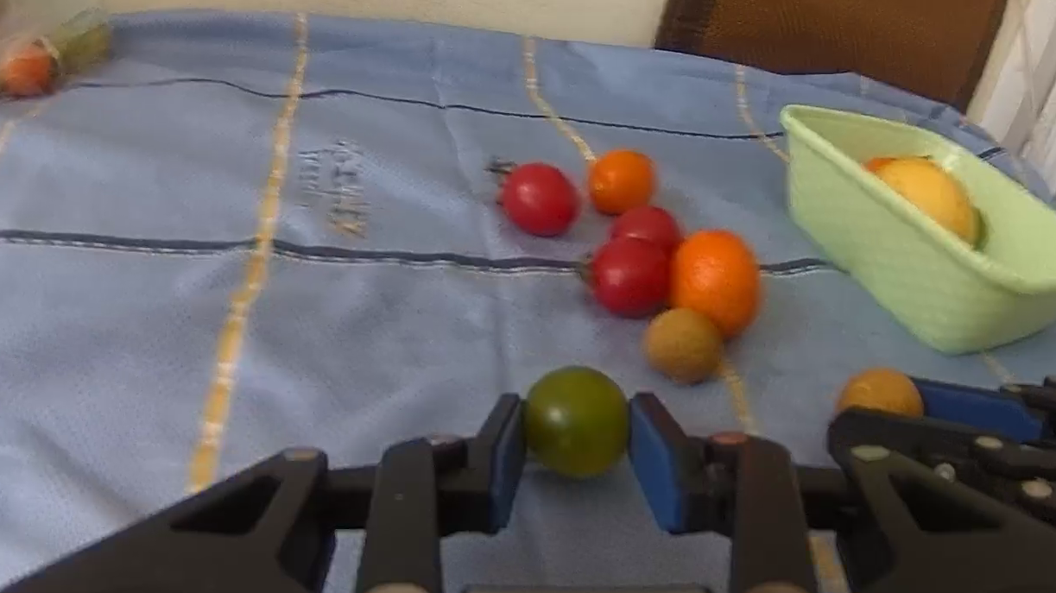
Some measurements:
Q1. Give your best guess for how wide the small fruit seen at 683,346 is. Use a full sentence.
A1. A gripper closing on the small fruit seen at 683,346 needs an opening of about 2.6 centimeters.

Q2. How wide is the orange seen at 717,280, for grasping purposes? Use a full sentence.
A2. The real width of the orange seen at 717,280 is roughly 3.4 centimeters.

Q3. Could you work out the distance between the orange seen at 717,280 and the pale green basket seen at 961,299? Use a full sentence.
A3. The segment joining the orange seen at 717,280 and the pale green basket seen at 961,299 has a length of 11.9 centimeters.

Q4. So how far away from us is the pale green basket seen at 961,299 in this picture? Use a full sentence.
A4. In this image, the depth of the pale green basket seen at 961,299 is roughly 23.9 centimeters.

